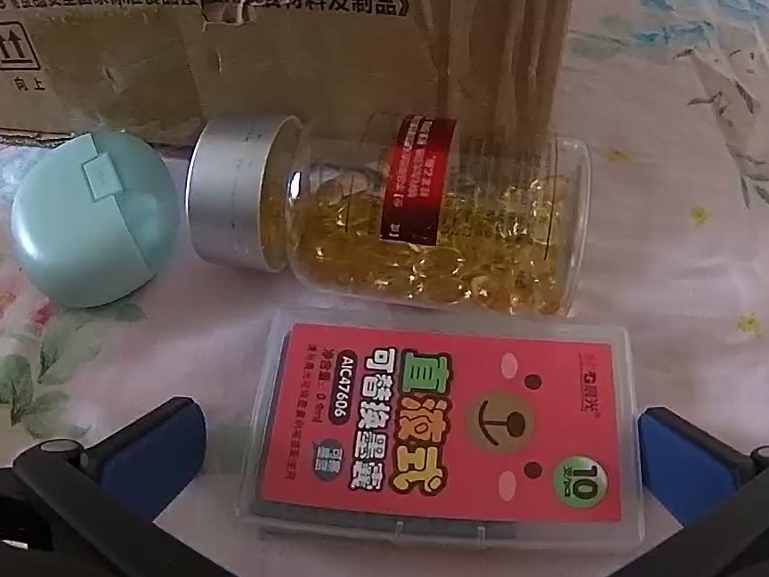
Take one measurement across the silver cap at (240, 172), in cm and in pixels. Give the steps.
Actual span ≈ 3.6 cm
Opposite edges: (230, 264), (247, 115)
Span in the image = √((247 − 230)² + (264 − 115)²) = 150 px
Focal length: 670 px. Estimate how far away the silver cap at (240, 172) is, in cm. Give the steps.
Depth = focal length × actual span / span in the image = 670 × 3.6 / 150 = 16.1 cm
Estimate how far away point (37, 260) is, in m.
0.158
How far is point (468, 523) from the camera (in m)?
0.131
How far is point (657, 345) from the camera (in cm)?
16.3
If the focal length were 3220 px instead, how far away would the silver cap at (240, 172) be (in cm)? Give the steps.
Depth = focal length × actual span / span in the image = 3220 × 3.6 / 150 = 77.3 cm
